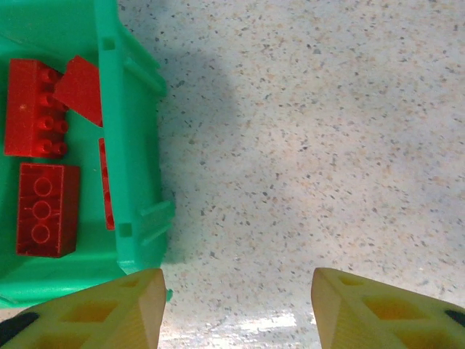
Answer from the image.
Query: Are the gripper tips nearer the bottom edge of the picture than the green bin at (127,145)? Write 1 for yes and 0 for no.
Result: 1.
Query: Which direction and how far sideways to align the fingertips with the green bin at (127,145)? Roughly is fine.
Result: Left: 0.05 metres.
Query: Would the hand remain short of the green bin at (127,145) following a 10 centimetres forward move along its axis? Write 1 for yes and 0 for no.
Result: 0
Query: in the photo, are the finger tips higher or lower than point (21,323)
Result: Higher.
